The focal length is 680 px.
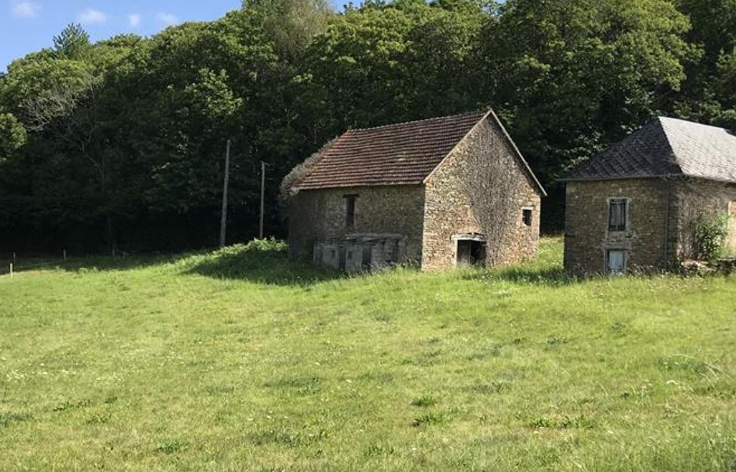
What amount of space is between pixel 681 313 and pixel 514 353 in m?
4.76

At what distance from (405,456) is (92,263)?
37.5 metres

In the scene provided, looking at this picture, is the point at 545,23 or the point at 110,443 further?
the point at 545,23

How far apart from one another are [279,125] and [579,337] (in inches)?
1341

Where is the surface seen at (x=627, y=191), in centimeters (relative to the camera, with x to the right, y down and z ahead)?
(913, -158, 2438)

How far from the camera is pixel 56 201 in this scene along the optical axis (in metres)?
48.4

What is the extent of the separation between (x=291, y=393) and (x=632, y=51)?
34304 mm

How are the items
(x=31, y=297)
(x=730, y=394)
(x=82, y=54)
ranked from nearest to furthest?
1. (x=730, y=394)
2. (x=31, y=297)
3. (x=82, y=54)

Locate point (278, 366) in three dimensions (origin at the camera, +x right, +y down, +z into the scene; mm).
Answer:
(-1783, 2599, 13518)

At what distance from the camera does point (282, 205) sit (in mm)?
41396

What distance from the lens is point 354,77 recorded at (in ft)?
142

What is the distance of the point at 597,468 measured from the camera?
6.12 meters

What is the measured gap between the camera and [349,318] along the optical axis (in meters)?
18.6

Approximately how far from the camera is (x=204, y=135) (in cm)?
4450

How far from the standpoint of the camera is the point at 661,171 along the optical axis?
23.3m

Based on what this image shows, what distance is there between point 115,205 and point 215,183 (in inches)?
338

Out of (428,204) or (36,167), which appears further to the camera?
(36,167)

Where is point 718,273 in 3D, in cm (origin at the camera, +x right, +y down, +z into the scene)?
(1043, 112, 2069)

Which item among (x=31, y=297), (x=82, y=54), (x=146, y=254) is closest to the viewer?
(x=31, y=297)

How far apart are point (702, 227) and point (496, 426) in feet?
58.3

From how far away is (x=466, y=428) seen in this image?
8509 mm

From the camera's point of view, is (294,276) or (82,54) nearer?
(294,276)

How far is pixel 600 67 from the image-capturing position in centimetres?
3887
